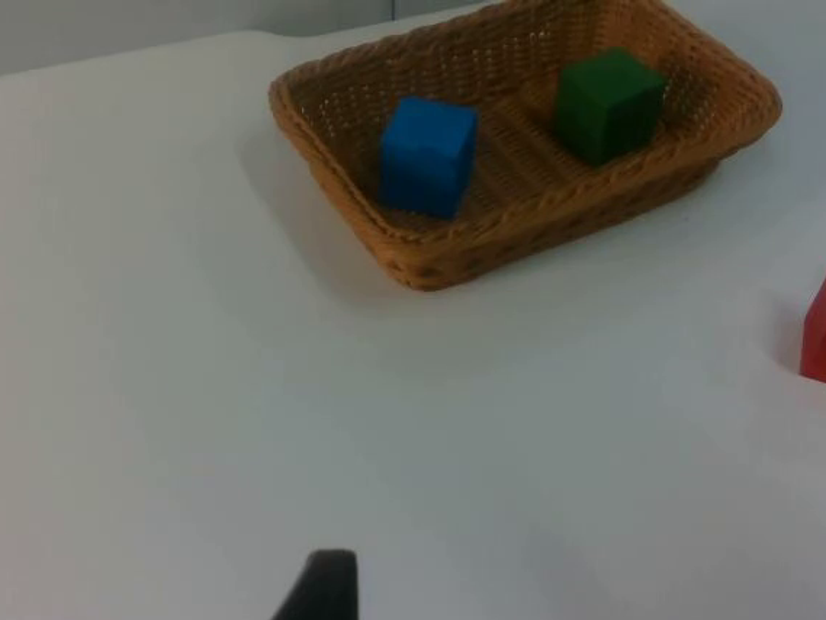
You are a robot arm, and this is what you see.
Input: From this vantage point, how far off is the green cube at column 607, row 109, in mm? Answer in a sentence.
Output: The green cube at column 607, row 109 is at a depth of 569 millimetres.
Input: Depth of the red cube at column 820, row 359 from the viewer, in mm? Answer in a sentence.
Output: Seen from the camera, the red cube at column 820, row 359 lies at a depth of 495 millimetres.
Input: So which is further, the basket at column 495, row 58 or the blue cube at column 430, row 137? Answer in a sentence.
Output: Comparing the basket at column 495, row 58 with the blue cube at column 430, row 137, the object at greater depth is the basket.
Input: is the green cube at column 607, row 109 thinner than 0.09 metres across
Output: Yes.
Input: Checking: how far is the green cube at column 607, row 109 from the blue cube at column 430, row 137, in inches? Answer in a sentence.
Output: The distance from the green cube at column 607, row 109 to the blue cube at column 430, row 137 is 4.7 inches.
